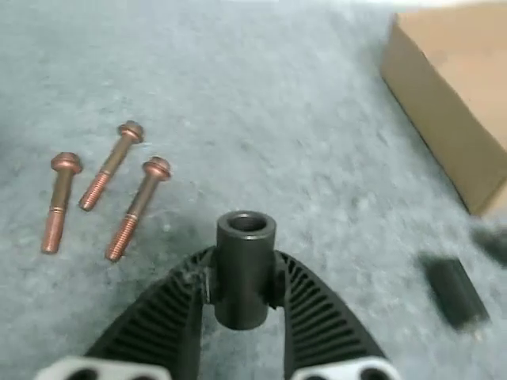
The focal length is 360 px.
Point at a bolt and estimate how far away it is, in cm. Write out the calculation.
Pixel: (131, 131)
Endpoints: (79, 202), (137, 123)
Apparent size = √((137 − 79)² + (202 − 123)²) = 98 px
Physical size ≈ 7.3 cm
Distance from the camera = focal length × physical size / apparent size = 360 × 7.3 / 98 = 26.8 cm
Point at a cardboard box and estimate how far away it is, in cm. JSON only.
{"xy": [462, 126], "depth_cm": 21.6}
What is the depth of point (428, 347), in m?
0.183
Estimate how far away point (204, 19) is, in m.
0.379
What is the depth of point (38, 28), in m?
0.392
